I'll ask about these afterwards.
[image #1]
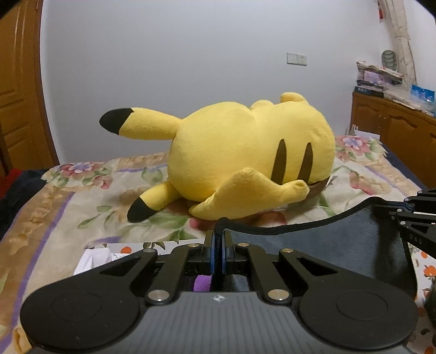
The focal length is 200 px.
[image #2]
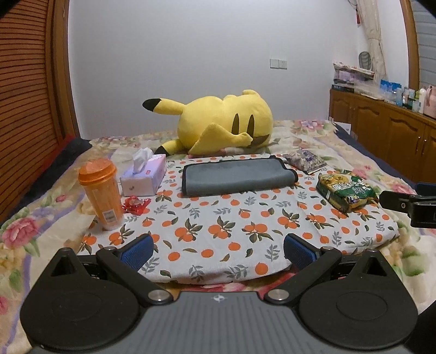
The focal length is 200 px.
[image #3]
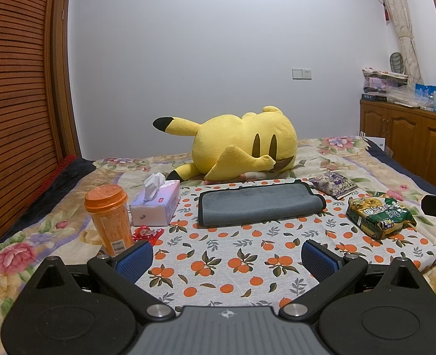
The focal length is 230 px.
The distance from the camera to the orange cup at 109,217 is 36.3 cm.
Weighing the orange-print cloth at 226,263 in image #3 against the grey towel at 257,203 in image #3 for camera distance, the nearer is the orange-print cloth.
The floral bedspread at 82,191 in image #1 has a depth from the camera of 50.1 cm.
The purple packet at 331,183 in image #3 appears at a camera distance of 60.2 cm.
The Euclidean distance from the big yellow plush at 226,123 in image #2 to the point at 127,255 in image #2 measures 70.8 cm.
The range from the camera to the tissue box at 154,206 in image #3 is 50.6 cm.
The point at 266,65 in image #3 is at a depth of 169.1 cm.
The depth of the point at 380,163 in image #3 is 84.3 cm.
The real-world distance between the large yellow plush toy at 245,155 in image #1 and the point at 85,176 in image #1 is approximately 53.6 cm.
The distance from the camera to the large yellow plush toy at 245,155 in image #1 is 37.0 cm.
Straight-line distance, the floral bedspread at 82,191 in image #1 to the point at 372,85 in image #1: 195.9 cm.
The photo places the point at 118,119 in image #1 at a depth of 34.2 cm.
